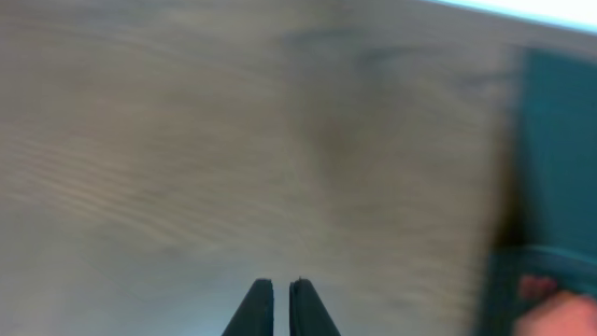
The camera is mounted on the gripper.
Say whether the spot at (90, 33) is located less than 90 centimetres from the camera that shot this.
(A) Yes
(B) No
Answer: A
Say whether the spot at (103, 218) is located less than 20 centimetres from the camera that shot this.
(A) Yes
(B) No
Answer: B
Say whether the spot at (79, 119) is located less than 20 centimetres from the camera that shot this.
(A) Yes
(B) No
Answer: B
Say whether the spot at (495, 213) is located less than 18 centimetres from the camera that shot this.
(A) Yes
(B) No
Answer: B
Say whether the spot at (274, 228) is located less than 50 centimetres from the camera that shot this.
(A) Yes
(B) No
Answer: A
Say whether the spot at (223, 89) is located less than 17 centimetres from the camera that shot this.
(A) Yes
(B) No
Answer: B
